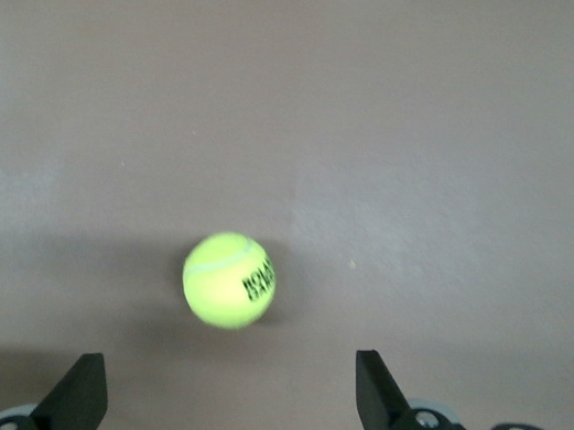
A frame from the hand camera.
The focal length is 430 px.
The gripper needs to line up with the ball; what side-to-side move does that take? 0.008m left.
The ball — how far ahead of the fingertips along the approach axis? Approx. 0.125m.
